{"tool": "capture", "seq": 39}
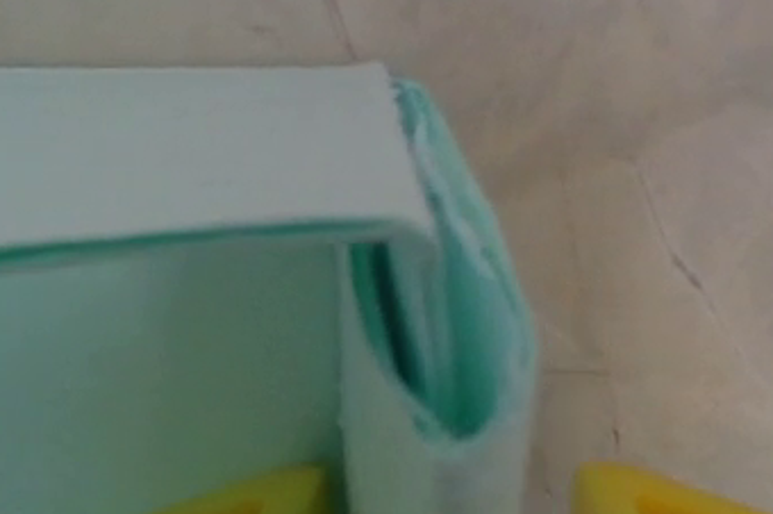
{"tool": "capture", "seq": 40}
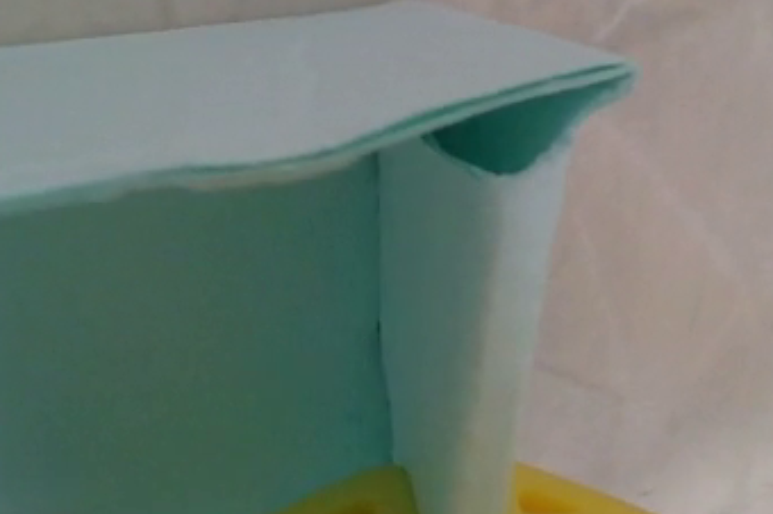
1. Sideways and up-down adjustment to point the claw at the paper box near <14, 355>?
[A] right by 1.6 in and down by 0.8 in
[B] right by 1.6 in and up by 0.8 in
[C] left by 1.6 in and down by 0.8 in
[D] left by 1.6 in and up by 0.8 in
[D] left by 1.6 in and up by 0.8 in
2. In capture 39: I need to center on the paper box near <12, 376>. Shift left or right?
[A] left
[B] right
[A] left
